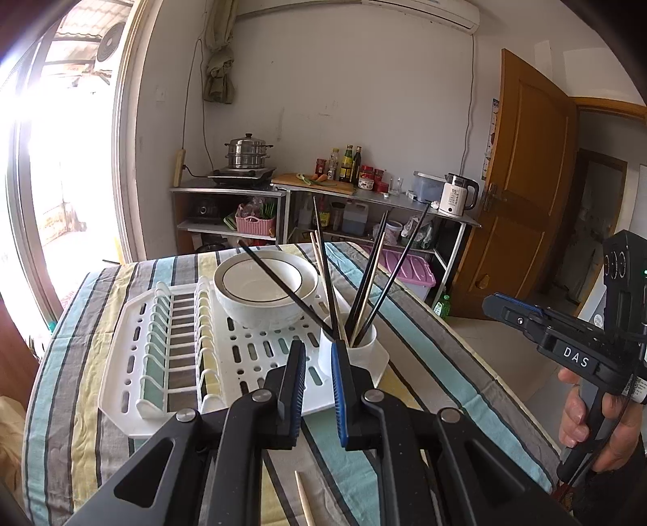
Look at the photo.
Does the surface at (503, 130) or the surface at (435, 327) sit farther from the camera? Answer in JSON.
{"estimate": "surface at (503, 130)"}
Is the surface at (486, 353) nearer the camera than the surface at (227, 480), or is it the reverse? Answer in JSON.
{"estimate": "surface at (227, 480)"}
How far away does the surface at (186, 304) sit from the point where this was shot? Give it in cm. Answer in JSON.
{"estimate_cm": 38.4}
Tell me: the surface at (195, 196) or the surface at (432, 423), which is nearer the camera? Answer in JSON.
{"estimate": "surface at (432, 423)"}
